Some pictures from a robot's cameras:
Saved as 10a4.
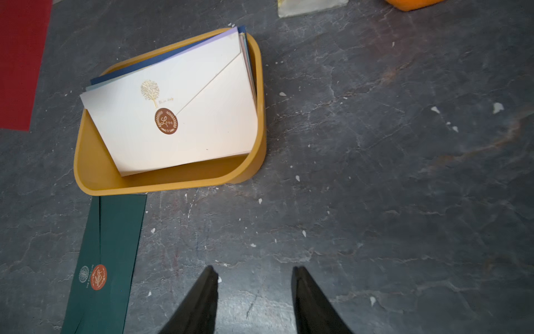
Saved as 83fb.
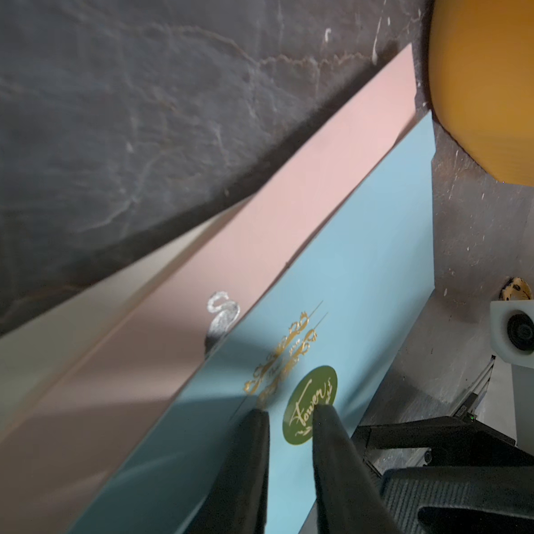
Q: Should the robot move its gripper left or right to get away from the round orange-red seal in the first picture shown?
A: right
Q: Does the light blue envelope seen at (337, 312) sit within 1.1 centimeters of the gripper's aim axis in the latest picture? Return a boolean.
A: false
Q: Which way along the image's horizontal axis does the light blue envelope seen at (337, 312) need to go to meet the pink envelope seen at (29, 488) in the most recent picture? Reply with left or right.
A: left
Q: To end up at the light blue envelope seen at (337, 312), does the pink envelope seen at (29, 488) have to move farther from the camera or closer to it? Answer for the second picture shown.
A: farther
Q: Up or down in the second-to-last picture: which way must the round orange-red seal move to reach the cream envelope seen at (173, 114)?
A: up
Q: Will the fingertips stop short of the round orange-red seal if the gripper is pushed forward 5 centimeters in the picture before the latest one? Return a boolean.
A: true
